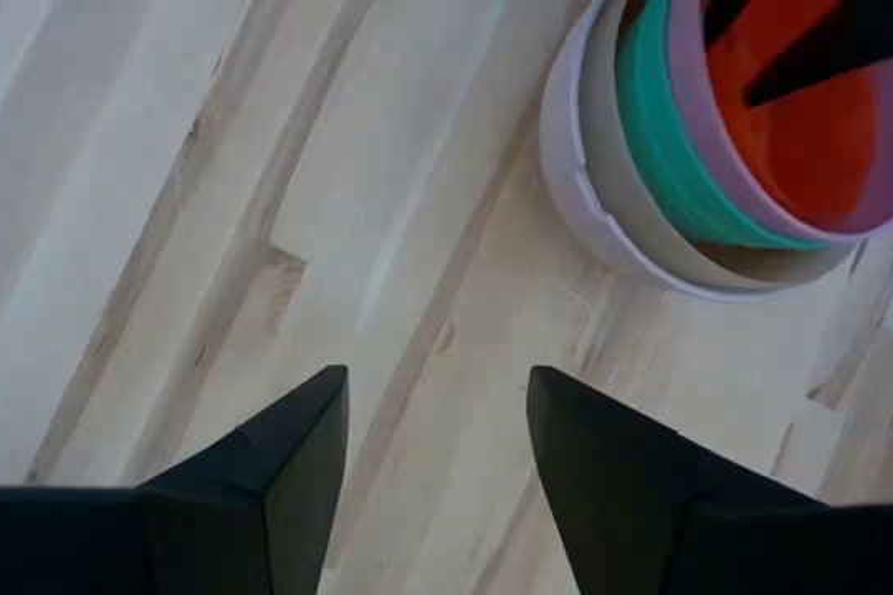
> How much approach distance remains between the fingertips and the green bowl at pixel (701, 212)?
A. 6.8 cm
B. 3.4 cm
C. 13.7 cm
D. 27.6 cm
C.
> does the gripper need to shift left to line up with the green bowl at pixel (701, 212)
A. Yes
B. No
B.
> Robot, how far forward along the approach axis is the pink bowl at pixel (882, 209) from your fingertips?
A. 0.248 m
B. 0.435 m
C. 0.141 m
C.
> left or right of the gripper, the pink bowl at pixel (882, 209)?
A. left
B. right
B.
